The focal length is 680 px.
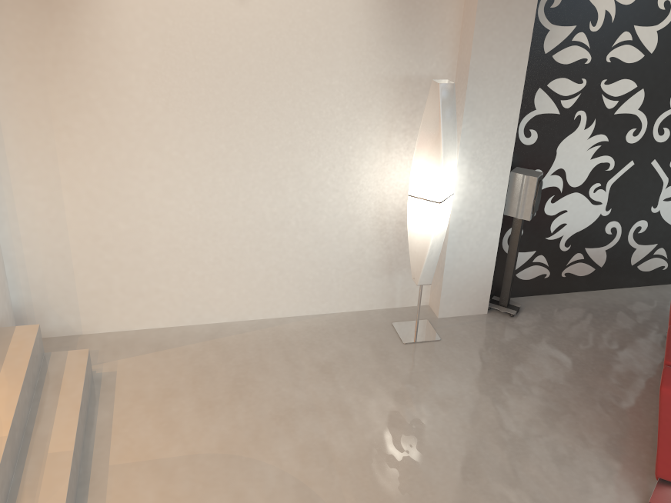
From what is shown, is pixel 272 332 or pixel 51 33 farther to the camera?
pixel 272 332

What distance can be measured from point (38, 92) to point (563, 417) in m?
3.62

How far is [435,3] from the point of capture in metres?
4.26

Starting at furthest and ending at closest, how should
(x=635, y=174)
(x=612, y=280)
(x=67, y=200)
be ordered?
(x=612, y=280) → (x=635, y=174) → (x=67, y=200)

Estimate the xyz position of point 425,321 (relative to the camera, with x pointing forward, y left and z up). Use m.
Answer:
(5.00, -0.67, -0.52)

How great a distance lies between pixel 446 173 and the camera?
14.0ft

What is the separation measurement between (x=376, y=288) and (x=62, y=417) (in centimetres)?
234

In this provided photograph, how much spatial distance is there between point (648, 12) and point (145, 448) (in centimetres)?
425

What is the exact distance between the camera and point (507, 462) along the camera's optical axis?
145 inches

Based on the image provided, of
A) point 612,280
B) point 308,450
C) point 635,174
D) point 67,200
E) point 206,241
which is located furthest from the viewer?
point 612,280

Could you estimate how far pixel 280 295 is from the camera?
4908 mm

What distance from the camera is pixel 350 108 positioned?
4.43 metres

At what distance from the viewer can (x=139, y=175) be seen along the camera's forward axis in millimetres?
4310

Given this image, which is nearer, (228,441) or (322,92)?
(228,441)

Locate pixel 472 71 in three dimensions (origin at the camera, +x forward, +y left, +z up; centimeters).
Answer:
(430, -87, 113)

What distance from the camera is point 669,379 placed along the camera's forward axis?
3229 millimetres

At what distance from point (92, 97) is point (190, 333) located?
1.68 metres

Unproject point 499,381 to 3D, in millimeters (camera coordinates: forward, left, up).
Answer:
(4365, -1057, -843)

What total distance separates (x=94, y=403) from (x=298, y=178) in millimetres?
1877

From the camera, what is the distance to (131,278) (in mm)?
4593

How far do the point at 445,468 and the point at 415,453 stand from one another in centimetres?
19

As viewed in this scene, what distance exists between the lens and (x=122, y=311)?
4679 mm

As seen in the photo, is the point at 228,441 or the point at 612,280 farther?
the point at 612,280
